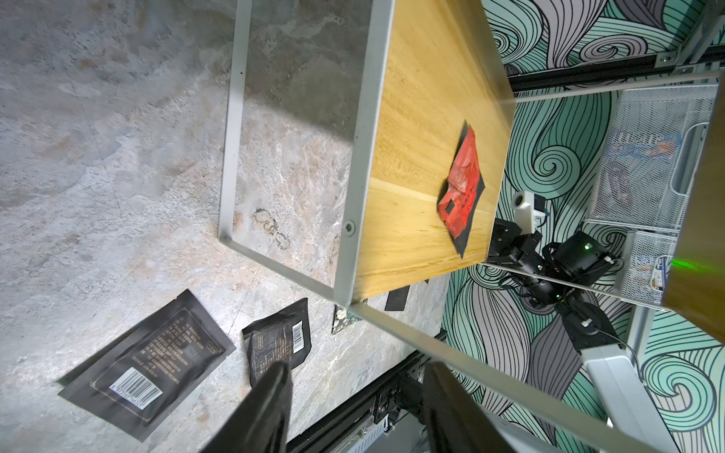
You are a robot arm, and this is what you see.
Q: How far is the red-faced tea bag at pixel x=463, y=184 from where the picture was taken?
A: Approx. 20.6cm
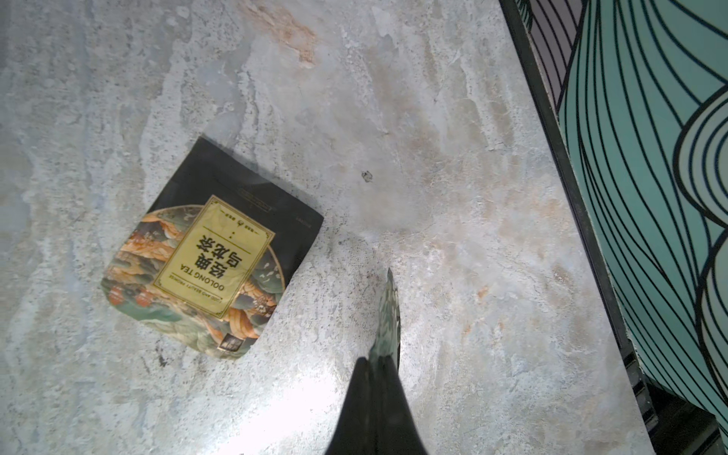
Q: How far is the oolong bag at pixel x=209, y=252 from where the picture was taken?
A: Approx. 13.4cm
